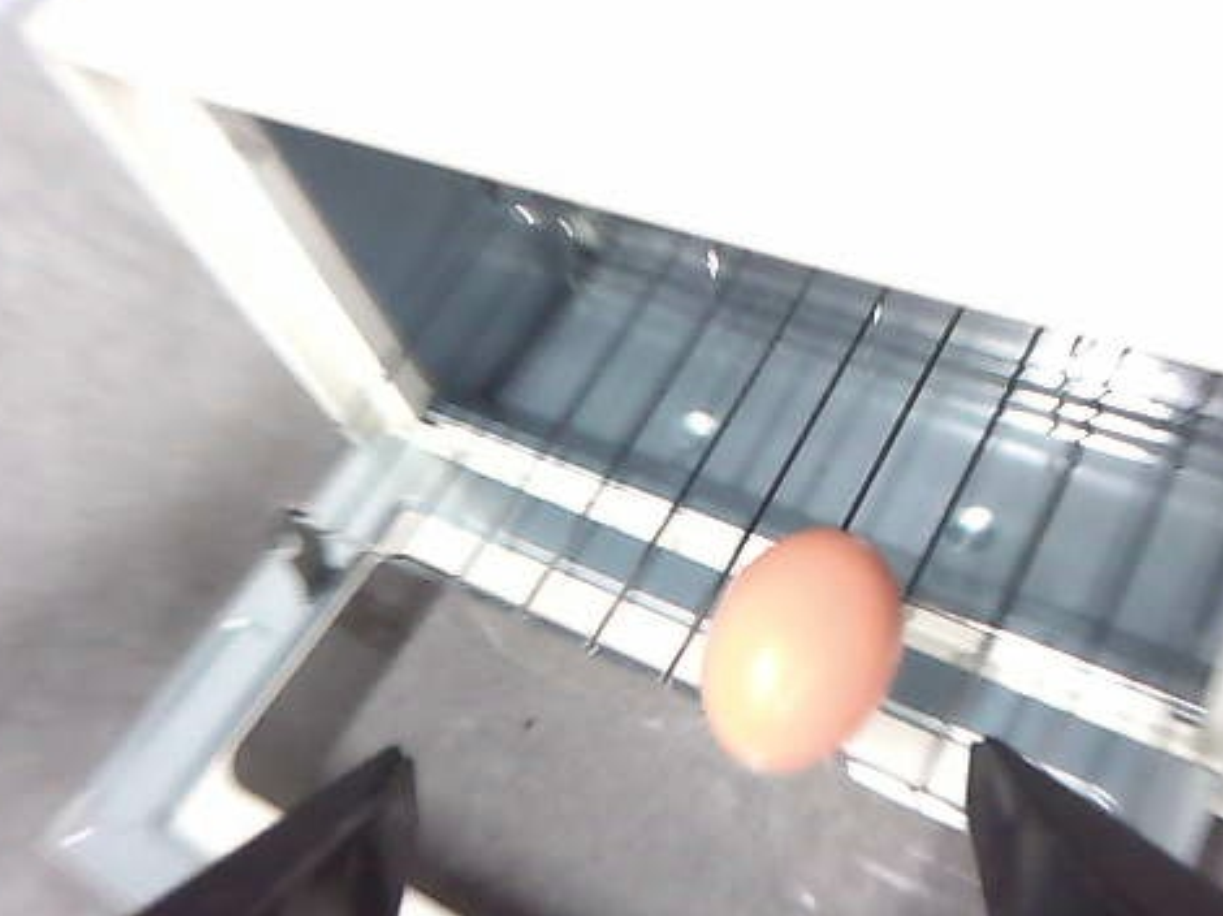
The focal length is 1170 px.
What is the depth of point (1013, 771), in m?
0.110
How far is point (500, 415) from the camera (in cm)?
42.5
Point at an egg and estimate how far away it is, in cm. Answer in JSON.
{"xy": [805, 633], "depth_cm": 27.7}
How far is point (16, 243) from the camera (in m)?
0.583
